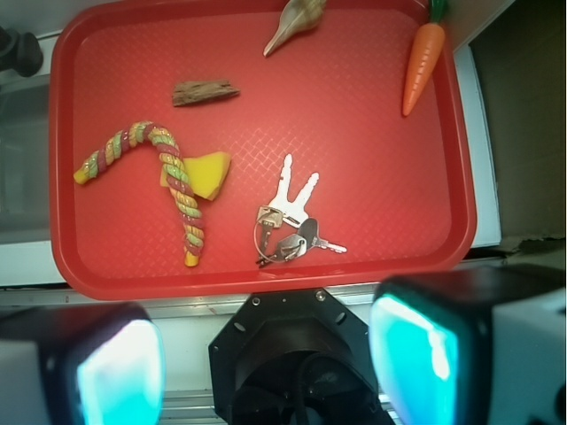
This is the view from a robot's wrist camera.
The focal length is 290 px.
The yellow sponge at pixel (211, 173) lies at roughly 0.279 m from the camera.
Looking through the camera, the carrot at pixel (423, 65) is about 0.293 m away.
Relative to the camera, the seashell at pixel (297, 19) sits at a depth of 0.293 m.
A string stretched from the yellow sponge at pixel (211, 173) to the spot at (22, 241) would measure 0.238 m.
Measured from the camera, the spot at (22, 241) is 0.311 m away.
The 3D distance between the spot at (276, 170) and the seashell at pixel (297, 19) comes to 0.158 m.
Straight-line distance, the carrot at pixel (423, 65) to the spot at (414, 243): 0.187 m.
